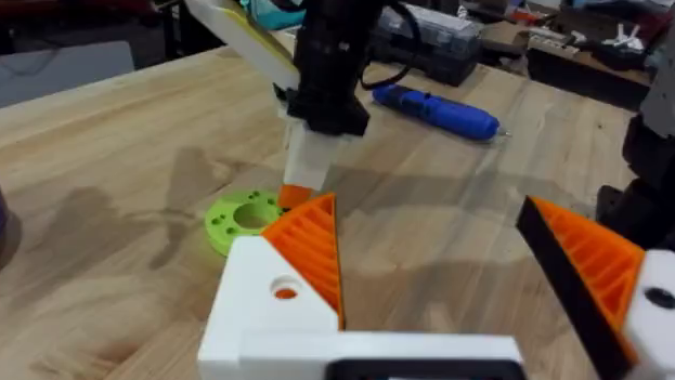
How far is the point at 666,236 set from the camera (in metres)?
0.41

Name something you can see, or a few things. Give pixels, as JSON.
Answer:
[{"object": "holder", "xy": [274, 304]}]

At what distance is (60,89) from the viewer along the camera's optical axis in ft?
4.44

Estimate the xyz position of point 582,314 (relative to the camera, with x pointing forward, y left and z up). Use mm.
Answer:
(128, -79, -40)

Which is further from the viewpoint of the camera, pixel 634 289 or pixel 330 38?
pixel 330 38

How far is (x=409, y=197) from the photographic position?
0.48 meters

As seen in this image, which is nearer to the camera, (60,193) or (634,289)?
(634,289)

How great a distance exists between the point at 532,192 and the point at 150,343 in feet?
1.56

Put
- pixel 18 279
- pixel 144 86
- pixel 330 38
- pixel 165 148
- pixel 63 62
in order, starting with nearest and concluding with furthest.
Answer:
pixel 330 38 < pixel 18 279 < pixel 165 148 < pixel 144 86 < pixel 63 62

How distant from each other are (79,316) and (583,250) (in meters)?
0.33

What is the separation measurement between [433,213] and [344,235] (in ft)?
0.39

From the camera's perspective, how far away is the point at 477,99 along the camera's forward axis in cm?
76.0

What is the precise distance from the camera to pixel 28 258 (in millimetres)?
330

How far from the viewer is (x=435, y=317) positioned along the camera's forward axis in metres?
0.34

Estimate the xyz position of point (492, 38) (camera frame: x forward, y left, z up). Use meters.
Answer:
(1.418, -0.553, 0.540)

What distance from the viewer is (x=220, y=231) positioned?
35.9 centimetres

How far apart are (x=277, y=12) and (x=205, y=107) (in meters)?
0.28

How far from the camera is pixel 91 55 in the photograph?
1.44 meters
